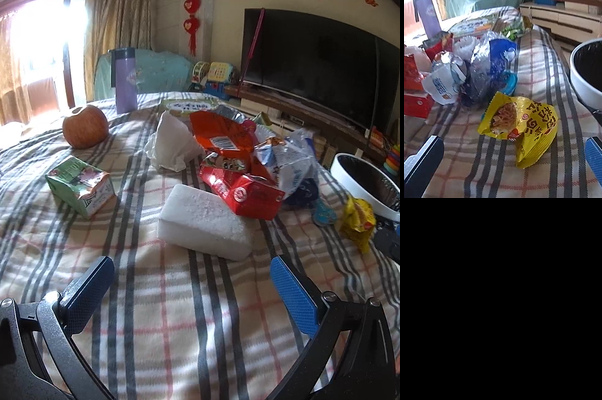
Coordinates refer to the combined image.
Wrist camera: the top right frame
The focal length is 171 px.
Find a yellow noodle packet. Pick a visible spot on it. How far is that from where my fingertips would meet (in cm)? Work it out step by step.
Where the fingertips would meet: pixel (514, 135), depth ≈ 12.9 cm
Yellow noodle packet: pixel (524, 122), depth ≈ 15.1 cm
Forward = object depth − fingertip depth = 15.1 − 12.9 = 2.2 cm
Right of the fingertips ≈ 0.9 cm
Down from the fingertips ≈ -0.6 cm
Straight-line distance = √(forward² + right² + down²) = √(2.2² + 0.9² + (-0.6)²) = 2.5 cm
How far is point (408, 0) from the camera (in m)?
2.784
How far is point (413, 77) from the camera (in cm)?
19.6
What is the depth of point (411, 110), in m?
0.190
